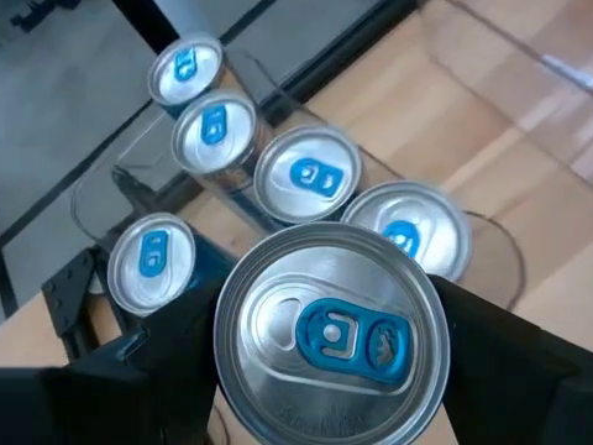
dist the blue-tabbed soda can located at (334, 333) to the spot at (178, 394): 34 millimetres
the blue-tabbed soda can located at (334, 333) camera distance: 85 millimetres
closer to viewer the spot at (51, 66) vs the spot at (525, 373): The spot at (525, 373)
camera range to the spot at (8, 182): 1956 millimetres
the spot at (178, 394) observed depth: 66 millimetres
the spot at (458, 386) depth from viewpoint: 81 millimetres
